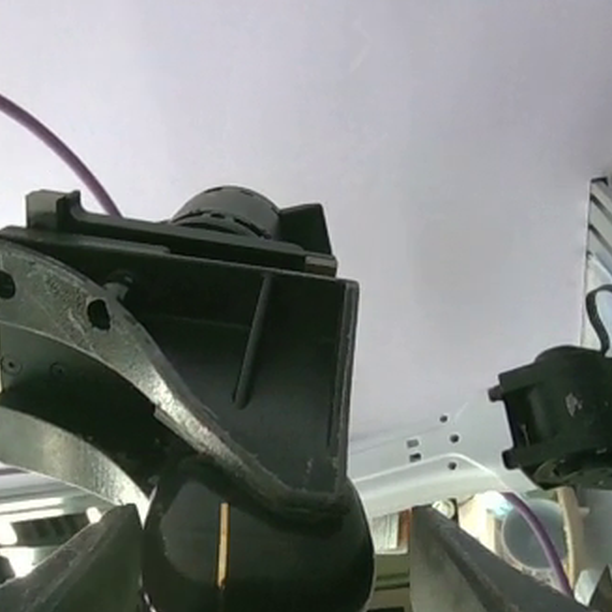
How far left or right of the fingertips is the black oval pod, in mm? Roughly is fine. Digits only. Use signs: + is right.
-6
